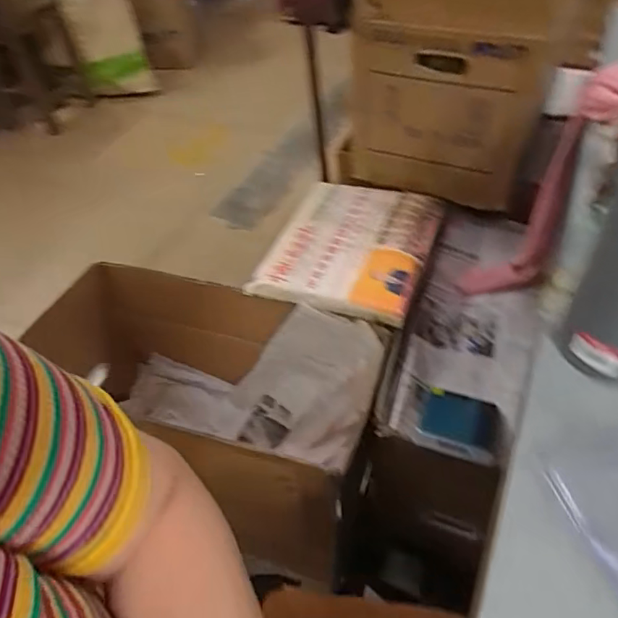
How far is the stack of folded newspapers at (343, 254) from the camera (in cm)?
101.3
